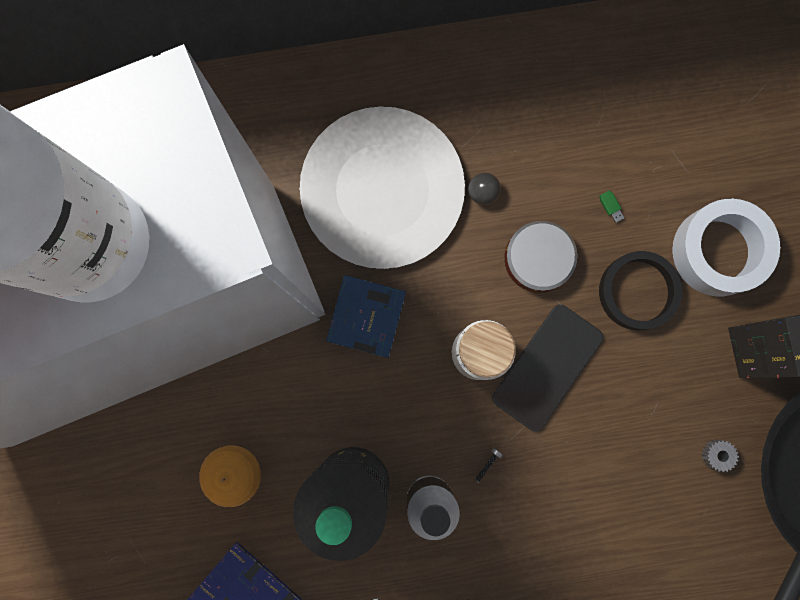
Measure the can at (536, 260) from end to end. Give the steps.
Actual size ≈ 8.7 cm
Edges: (515, 282), (566, 231)
Apparent size = √((566 − 515)² + (282 − 231)²) = 72 px
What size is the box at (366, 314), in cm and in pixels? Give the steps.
Actual size ≈ 8.2 cm
Edges: (357, 349), (375, 283)
Apparent size = √((375 − 357)² + (349 − 283)²) = 68 px
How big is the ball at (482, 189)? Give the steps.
Actual size ≈ 3.9 cm
Edges: (468, 189), (500, 189)
Apparent size = 500 − 468 = 32 px
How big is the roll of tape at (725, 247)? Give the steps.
Actual size ≈ 12.2 cm
Edges: (674, 261), (777, 233)
Apparent size = √((777 − 674)² + (261 − 233)²) = 107 px
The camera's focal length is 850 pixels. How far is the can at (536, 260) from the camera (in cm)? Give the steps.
Depth = focal length × actual size / apparent size = 850 × 8.7 / 72 = 102.7 cm
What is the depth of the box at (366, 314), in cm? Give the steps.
Depth = focal length × actual size / apparent size = 850 × 8.2 / 68 = 102.5 cm
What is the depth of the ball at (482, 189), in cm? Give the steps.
Depth = focal length × actual size / apparent size = 850 × 3.9 / 32 = 103.6 cm
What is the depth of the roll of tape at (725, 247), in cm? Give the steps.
Depth = focal length × actual size / apparent size = 850 × 12.2 / 107 = 96.9 cm
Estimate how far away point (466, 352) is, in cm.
93.3
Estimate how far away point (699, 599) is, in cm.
101.1
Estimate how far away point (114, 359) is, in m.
0.707
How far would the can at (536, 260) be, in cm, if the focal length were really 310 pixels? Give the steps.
Depth = focal length × actual size / apparent size = 310 × 8.7 / 72 = 37.5 cm
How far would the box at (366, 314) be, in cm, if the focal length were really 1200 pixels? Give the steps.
Depth = focal length × actual size / apparent size = 1200 × 8.2 / 68 = 144.7 cm
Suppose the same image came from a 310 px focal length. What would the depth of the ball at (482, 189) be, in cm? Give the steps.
Depth = focal length × actual size / apparent size = 310 × 3.9 / 32 = 37.8 cm
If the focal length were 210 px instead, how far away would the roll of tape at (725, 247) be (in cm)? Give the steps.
Depth = focal length × actual size / apparent size = 210 × 12.2 / 107 = 23.9 cm
